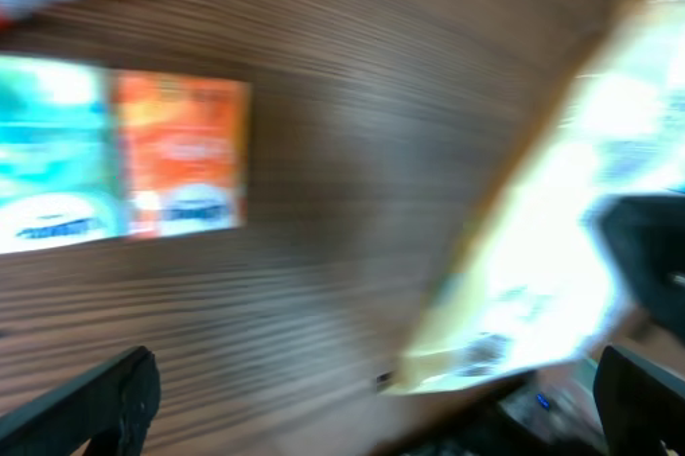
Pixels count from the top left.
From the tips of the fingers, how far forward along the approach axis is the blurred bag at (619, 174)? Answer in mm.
87 mm
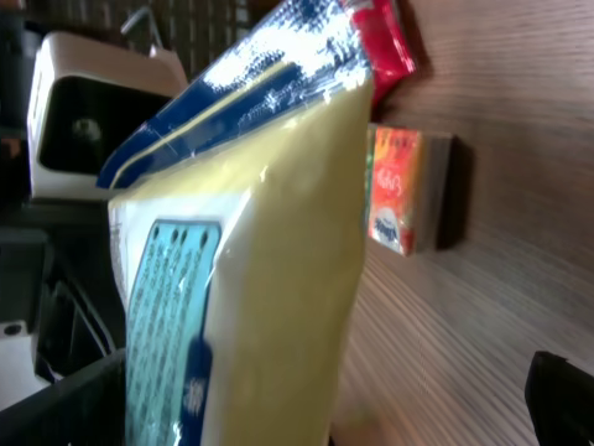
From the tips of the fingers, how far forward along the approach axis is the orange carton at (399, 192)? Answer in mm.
152 mm
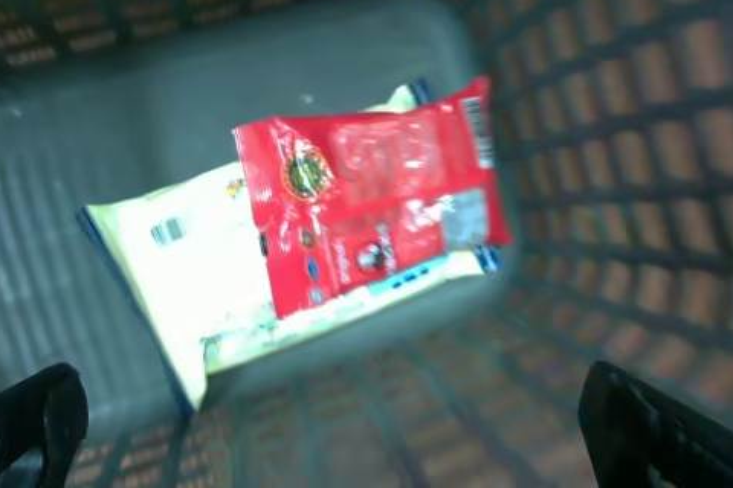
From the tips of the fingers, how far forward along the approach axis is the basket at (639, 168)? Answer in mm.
147 mm
